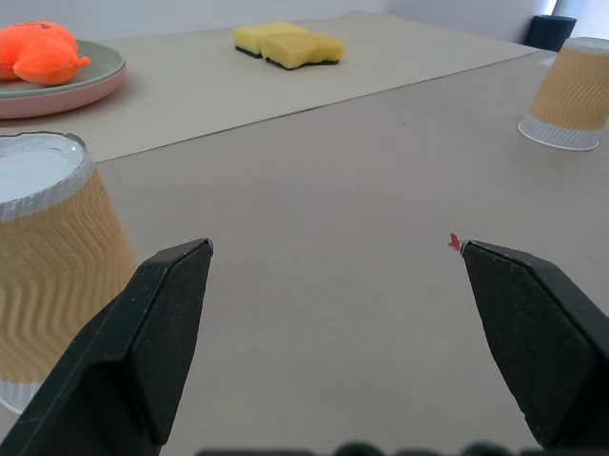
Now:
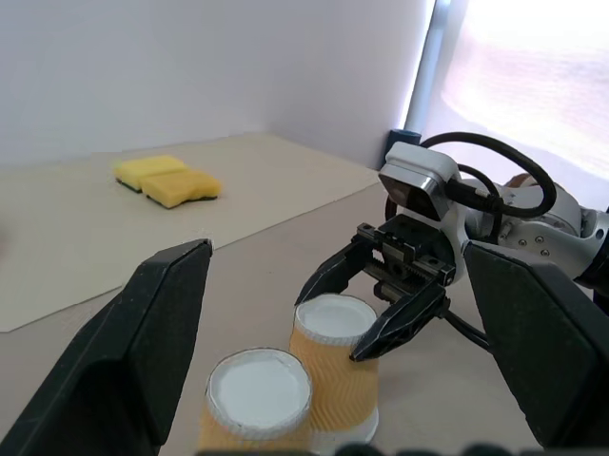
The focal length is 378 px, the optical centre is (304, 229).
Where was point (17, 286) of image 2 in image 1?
[154, 118]
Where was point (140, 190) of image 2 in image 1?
[259, 54]
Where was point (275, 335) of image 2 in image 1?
[413, 173]
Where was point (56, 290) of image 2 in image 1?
[188, 123]
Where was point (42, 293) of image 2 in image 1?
[175, 124]
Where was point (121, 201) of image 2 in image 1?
[241, 63]
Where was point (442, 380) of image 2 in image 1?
out of view
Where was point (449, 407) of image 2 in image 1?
out of view
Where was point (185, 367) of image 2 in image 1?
on the gripper
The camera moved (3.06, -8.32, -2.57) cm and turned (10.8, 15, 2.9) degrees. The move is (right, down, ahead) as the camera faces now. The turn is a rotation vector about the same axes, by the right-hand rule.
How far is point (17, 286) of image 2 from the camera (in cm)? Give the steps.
Match in image 1: (154, 118)
Lens distortion: small
Without the rotation = (154, 118) rotated by (-10.8, -15, -2.9) degrees = (27, 193)
Disparity in y = 193 - 286 = -93 px
Pixels from centre = 193 - 229 = -36 px
Depth = (focal length · move down - pixels from centre · move ahead) / disparity = (378 · (-8.32) - (-36) · (-2.57)) / (-93) = (-3144.96 - 92.52) / (-93) = -3237.48 / (-93) = 34.8 cm
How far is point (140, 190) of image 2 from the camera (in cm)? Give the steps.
Match in image 1: (259, 54)
Lens distortion: small
Without the rotation = (259, 54) rotated by (-10.8, -15, -2.9) degrees = (152, 131)
Disparity in y = 131 - 190 = -59 px
Pixels from centre = 131 - 229 = -98 px
Depth = (focal length · move down - pixels from centre · move ahead) / disparity = (378 · (-8.32) - (-98) · (-2.57)) / (-59) = (-3144.96 - 251.86) / (-59) = -3396.82 / (-59) = 57.6 cm
